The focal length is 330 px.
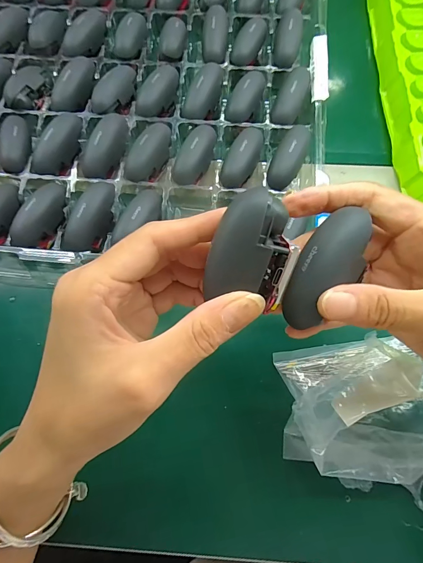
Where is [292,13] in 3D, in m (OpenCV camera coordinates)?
(0.081, -0.269, 0.329)

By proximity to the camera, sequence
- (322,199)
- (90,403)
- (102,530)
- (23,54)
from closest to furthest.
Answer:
1. (90,403)
2. (322,199)
3. (102,530)
4. (23,54)

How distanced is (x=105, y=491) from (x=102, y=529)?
0.081ft

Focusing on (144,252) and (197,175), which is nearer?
(144,252)

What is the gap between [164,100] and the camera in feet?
1.050

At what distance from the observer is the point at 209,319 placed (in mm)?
142

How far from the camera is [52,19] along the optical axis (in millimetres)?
341

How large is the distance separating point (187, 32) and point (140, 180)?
0.184 metres

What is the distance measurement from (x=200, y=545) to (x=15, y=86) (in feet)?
1.466

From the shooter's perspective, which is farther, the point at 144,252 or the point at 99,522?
the point at 99,522

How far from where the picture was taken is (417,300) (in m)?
0.146

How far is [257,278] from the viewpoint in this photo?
14.8 centimetres

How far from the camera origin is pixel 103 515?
0.252 metres

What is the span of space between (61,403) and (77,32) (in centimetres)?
37.5

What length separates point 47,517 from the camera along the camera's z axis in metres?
0.188

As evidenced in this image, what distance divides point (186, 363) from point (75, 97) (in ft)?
1.006

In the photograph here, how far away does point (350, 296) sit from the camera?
15.2 cm

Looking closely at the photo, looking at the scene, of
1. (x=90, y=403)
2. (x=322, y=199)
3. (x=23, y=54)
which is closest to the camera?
(x=90, y=403)

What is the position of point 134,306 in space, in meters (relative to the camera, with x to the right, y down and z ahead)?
(-0.041, 0.014, 0.177)

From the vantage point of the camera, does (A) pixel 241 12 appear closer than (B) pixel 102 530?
No

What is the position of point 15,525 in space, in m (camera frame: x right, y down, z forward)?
(-0.101, 0.126, 0.168)

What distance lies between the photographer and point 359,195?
0.165 meters

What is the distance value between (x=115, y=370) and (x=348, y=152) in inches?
13.40
